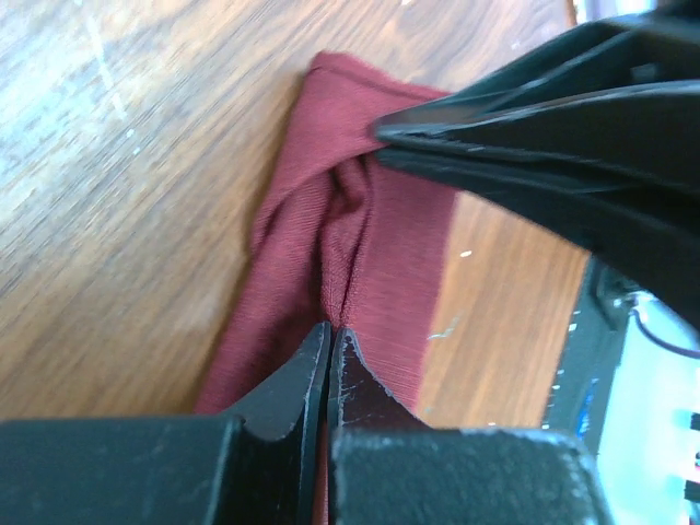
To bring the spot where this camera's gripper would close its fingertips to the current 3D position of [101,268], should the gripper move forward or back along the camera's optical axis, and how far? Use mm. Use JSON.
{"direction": "back", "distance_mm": 27}

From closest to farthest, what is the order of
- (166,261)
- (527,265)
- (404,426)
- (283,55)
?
(404,426)
(166,261)
(283,55)
(527,265)

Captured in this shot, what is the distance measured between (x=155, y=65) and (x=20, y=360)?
9.3 centimetres

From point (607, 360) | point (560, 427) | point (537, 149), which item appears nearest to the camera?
point (537, 149)

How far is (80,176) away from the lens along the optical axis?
0.118 meters

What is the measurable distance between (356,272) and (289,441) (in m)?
0.113

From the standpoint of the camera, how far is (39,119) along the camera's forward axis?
0.111 m

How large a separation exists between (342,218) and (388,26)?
0.362ft

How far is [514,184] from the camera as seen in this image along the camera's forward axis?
0.398 feet

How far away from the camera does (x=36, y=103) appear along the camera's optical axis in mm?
111

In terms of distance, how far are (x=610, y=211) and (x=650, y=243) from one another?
0.45 inches

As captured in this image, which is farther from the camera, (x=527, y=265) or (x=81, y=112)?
(x=527, y=265)

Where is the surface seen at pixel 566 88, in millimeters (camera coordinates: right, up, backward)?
(62, 53, -126)

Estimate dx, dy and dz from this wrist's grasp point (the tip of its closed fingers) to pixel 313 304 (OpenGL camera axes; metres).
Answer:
(-0.008, 0.010, -0.013)

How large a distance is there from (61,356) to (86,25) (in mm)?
93

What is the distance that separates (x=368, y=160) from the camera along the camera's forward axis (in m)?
0.175

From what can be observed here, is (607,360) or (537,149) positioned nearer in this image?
(537,149)

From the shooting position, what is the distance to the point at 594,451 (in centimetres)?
38.9

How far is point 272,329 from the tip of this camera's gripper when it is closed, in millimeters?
22

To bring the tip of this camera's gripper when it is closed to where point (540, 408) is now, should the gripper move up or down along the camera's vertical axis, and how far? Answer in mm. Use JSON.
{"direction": "down", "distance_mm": 84}

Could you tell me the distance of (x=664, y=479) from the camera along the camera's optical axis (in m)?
0.587

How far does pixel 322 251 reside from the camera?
0.163 meters

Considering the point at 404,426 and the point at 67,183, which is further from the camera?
the point at 67,183

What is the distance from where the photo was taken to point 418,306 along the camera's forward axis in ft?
0.617

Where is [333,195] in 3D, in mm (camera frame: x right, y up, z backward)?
(-10, 28, -170)

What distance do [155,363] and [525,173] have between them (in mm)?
124

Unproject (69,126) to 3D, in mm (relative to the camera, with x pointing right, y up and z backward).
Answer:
(-79, 38, -116)
